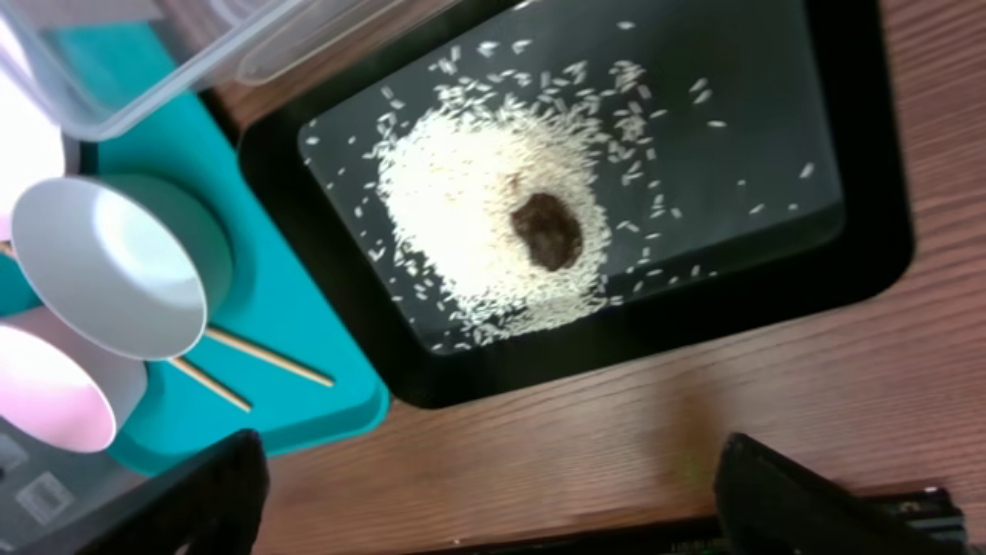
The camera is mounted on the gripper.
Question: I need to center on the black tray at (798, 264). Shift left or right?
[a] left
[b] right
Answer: b

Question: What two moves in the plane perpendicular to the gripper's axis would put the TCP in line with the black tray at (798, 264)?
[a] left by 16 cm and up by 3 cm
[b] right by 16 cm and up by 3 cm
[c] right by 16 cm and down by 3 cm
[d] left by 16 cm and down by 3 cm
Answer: c

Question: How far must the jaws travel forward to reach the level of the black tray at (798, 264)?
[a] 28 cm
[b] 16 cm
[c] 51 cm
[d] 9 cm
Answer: b

